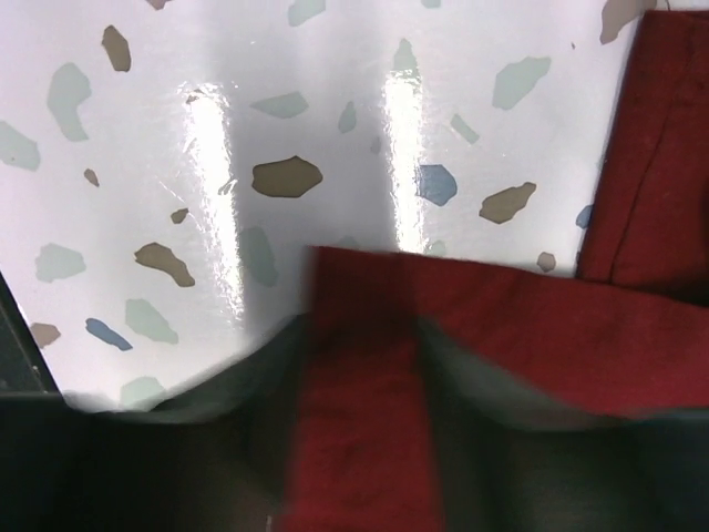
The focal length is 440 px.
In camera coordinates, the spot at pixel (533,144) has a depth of 134 millimetres.
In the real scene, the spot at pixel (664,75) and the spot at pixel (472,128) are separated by 59 millimetres, point to point.
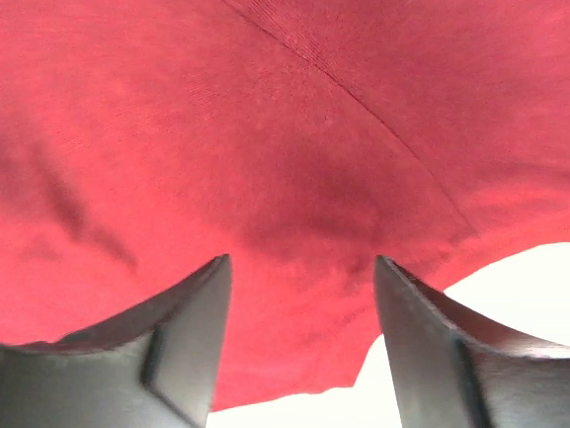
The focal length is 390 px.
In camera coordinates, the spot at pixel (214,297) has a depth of 118 millimetres.
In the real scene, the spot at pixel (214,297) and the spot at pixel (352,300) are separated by 95 millimetres, point to point.
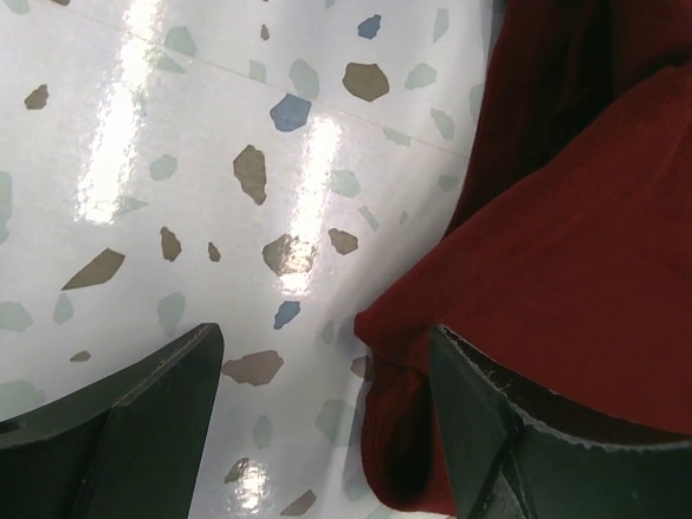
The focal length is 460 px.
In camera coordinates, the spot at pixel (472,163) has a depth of 191 millimetres.
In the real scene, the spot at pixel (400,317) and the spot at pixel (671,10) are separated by 132 millimetres, point to point.
